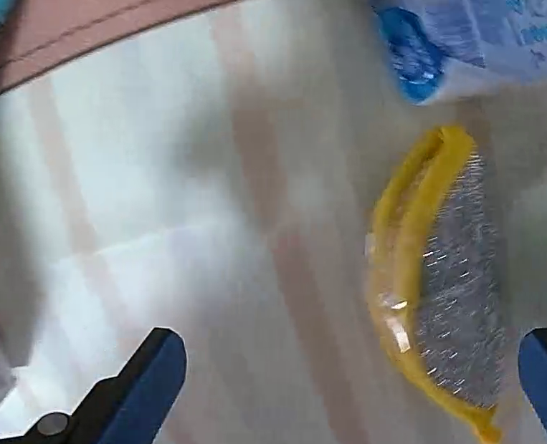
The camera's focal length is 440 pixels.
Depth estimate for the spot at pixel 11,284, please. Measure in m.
That's 0.166 meters.
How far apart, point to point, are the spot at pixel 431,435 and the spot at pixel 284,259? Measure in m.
Around 0.116 meters, point to point.
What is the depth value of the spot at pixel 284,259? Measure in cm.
It's 16.1 centimeters away.
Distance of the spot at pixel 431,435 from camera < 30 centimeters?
yes
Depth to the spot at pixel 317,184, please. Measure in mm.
The depth is 153 millimeters.
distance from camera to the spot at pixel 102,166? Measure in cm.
That's 15.3 centimeters.
